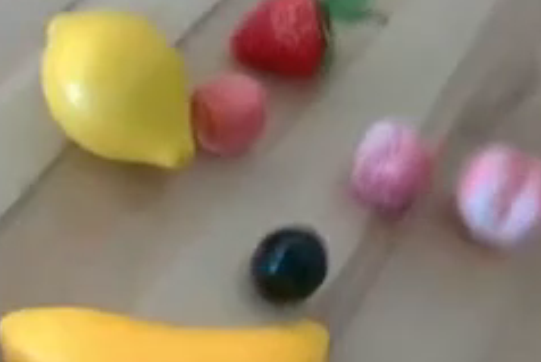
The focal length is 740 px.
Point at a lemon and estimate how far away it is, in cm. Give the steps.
Pixel: (117, 85)
Edge pixels: (117, 12), (117, 160)
Span in pixels = 160 − 12 = 148 px
Physical span ≈ 4.6 cm
Distance from the camera = focal length × physical span / span in pixels = 740 × 4.6 / 148 = 23.0 cm
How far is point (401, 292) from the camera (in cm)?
24.8
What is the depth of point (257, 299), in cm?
23.9
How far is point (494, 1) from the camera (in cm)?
30.7
